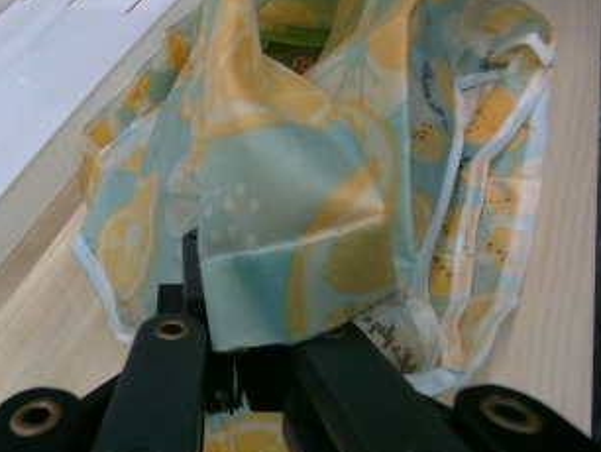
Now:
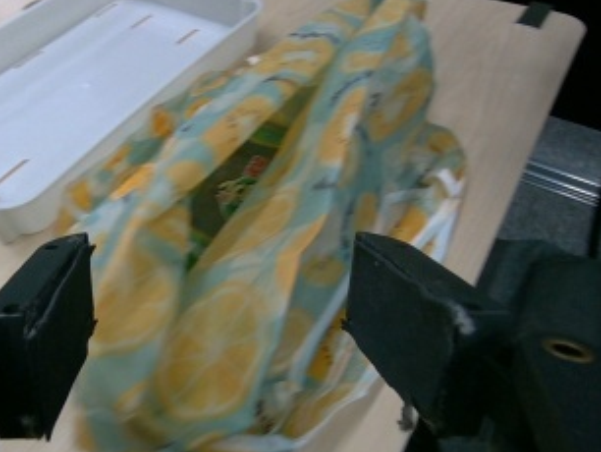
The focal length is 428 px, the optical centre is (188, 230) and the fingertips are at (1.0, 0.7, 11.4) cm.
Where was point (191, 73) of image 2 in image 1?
[149, 40]
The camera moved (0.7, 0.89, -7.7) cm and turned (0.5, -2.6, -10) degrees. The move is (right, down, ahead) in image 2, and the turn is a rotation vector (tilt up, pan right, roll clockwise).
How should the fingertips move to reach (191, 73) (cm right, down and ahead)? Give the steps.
Same point in image 1: (149, 40)
Lens distortion: small
With the camera's turn undone = (149, 40) rotated by (-0.5, 2.6, 10) degrees = (202, 43)
Disparity in y = 43 - 73 = -30 px
Pixels from centre = 43 - 230 = -187 px
Depth = (focal length * move down - pixels from centre * move ahead) / disparity = (428 * 0.89 - (-187) * (-7.7)) / (-30) = (380.92 - 1439.9) / (-30) = -1058.98 / (-30) = 35.3 cm
Right of the camera = (x - centre x) * depth / focal length = (191 - 188) * 35.3 / 428 = 0.2 cm
Down from the camera = (y - centre y) * depth / focal length = (73 - 230) * 35.3 / 428 = -12.9 cm
From the fingertips = (right, down, depth) - fingertips = (0.2, -12.9, 35.3) - (1.0, 0.7, 11.4) = (-0.8, -13.6, 23.9) cm
Between the fingers? no
